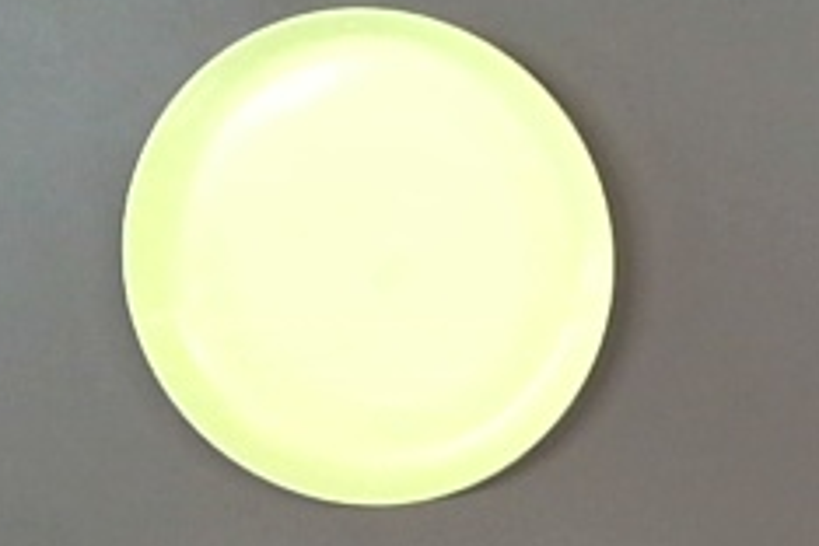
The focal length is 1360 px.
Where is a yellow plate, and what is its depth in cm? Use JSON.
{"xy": [369, 236], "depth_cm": 51.8}
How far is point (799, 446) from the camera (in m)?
0.535
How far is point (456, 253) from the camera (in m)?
0.517
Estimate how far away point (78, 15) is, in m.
0.512
